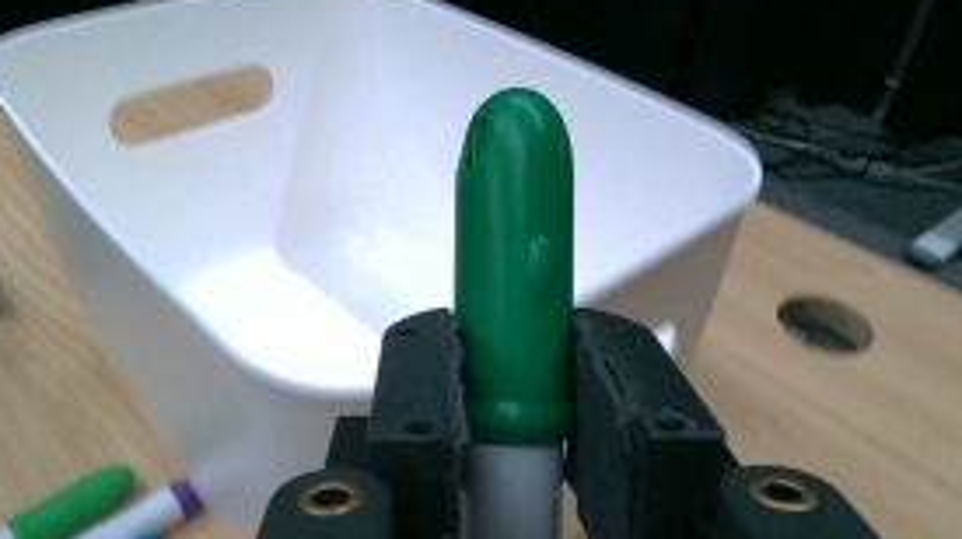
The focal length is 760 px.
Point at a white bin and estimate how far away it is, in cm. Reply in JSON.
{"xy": [253, 229], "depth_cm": 41.5}
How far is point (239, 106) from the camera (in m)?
0.59
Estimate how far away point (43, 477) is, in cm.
31.8
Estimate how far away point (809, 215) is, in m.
1.70
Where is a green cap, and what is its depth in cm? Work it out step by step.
Pixel: (515, 169)
Endpoints: (514, 89), (514, 442)
Apparent size = 442 - 89 = 353 px
Physical size ≈ 4.6 cm
Distance from the camera = focal length × physical size / apparent size = 760 × 4.6 / 353 = 9.9 cm
